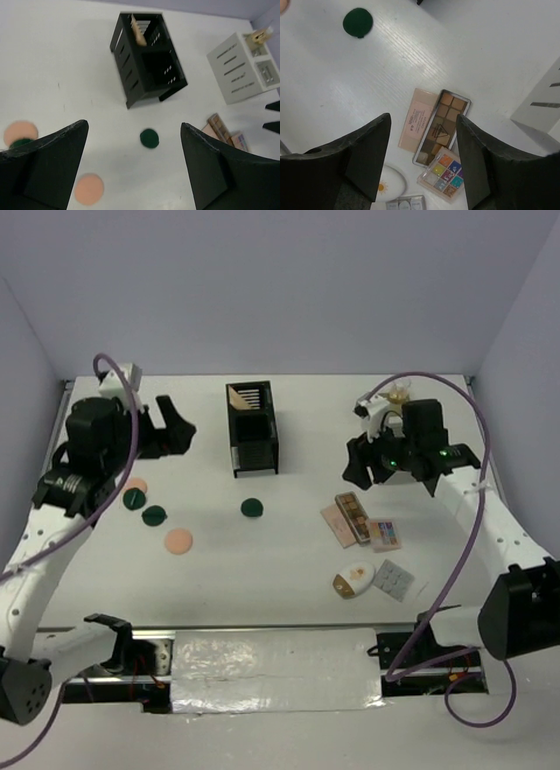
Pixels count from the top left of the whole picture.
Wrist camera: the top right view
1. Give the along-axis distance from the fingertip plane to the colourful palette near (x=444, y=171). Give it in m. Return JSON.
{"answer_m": 0.015}
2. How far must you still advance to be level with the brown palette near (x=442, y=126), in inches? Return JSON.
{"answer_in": 2.8}
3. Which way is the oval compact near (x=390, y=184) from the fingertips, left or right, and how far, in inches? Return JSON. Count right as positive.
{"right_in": -2.3}
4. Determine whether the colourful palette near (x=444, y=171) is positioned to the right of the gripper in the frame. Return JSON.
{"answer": true}
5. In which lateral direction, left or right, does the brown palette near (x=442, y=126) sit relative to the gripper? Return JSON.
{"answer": "right"}
